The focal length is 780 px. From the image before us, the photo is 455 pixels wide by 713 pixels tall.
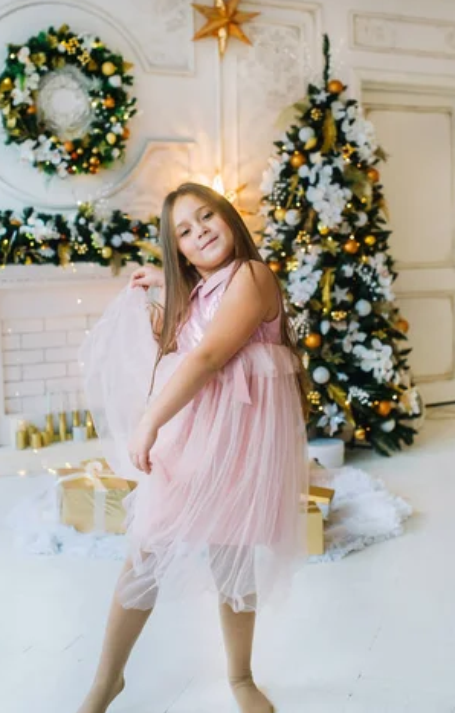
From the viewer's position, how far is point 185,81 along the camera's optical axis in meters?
4.61

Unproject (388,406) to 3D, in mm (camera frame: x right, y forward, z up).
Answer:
(859, 4222, -267)

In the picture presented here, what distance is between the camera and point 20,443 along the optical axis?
425 cm

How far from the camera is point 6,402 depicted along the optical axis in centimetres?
436

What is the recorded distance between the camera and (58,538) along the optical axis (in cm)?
299

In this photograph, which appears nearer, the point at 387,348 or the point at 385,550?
the point at 385,550

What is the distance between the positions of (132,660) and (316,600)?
66 centimetres

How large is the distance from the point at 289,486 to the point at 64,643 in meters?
0.93

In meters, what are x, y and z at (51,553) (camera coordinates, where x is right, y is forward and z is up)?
(-0.64, 2.89, -0.72)

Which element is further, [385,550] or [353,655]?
[385,550]

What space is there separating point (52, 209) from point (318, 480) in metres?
2.11

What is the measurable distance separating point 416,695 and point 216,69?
376cm

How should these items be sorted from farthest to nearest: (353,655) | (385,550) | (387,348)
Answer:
(387,348) > (385,550) > (353,655)

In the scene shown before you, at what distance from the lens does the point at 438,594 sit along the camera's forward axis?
8.35 ft

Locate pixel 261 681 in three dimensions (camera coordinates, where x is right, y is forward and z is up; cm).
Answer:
(9, 204, -83)

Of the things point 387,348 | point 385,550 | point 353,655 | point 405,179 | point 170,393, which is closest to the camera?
point 170,393

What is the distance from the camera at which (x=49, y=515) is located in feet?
10.5

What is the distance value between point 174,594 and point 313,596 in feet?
3.32

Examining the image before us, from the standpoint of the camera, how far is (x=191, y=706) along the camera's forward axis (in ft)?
6.33

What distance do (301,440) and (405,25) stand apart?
424cm

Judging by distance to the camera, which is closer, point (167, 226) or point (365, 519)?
point (167, 226)

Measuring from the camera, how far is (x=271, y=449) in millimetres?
1680

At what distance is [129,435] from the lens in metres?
1.81
